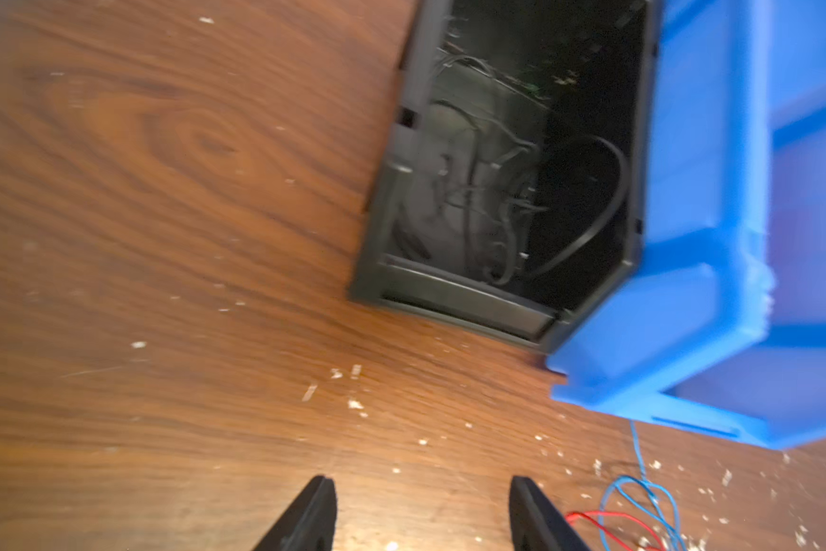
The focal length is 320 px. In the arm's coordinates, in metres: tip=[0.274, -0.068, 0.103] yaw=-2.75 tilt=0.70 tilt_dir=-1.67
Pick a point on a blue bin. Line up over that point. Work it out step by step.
Blue bin: pixel (783, 394)
Where the gripper would land: (361, 421)
Error right in the picture ≈ 0.242 m
Error up in the picture ≈ 0.010 m
Picture right, in the arm's axes = (cos(yaw), sin(yaw)) = (cos(-2.75), sin(-2.75)) = (-0.924, -0.382)
Picture up, in the arm's axes = (-sin(yaw), cos(yaw)) = (0.382, -0.924)
Move = error right × picture right + error up × picture up = 0.242 × (-0.924, -0.382) + 0.010 × (0.382, -0.924) = (-0.220, -0.102) m
New position = tip + move = (0.274, -0.068) + (-0.220, -0.102) = (0.054, -0.170) m
Length of the move = √((-0.220)² + (-0.102)²) = 0.242 m
Lined up before the move (within 0.02 m)? 0.242 ≥ 0.02, so no
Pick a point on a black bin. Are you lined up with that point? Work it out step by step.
Black bin: pixel (504, 236)
Where the gripper would land: (361, 421)
Error right in the picture ≈ 0.092 m
Error up in the picture ≈ 0.106 m
Picture right, in the arm's axes = (cos(yaw), sin(yaw)) = (cos(-2.75), sin(-2.75)) = (-0.924, -0.382)
Picture up, in the arm's axes = (-sin(yaw), cos(yaw)) = (0.382, -0.924)
Move = error right × picture right + error up × picture up = 0.092 × (-0.924, -0.382) + 0.106 × (0.382, -0.924) = (-0.045, -0.133) m
New position = tip + move = (0.274, -0.068) + (-0.045, -0.133) = (0.229, -0.201) m
Length of the move = √((-0.045)² + (-0.133)²) = 0.140 m
Lined up (within 0.02 m)? 0.140 ≥ 0.02, so no
